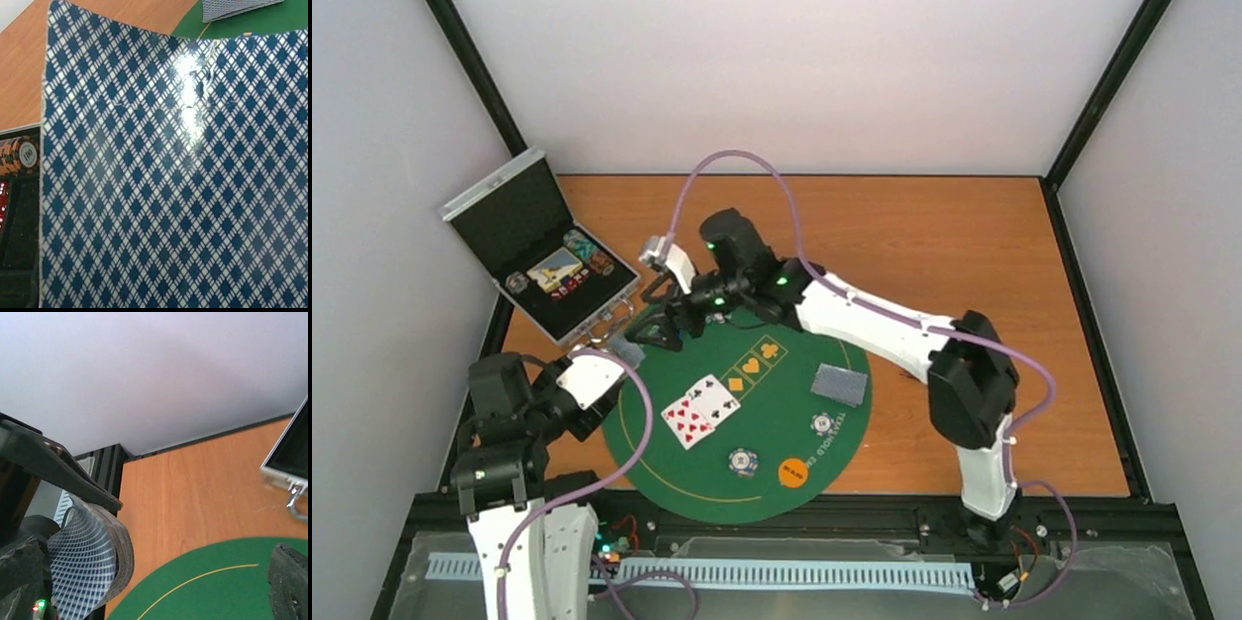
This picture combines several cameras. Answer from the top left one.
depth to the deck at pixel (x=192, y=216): 0.069 m
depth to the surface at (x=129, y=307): 0.067 m
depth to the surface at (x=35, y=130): 0.428 m
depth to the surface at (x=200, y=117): 0.071 m
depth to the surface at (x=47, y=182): 0.068 m
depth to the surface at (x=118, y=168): 0.070 m
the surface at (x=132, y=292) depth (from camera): 0.067 m
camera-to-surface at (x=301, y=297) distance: 0.064 m
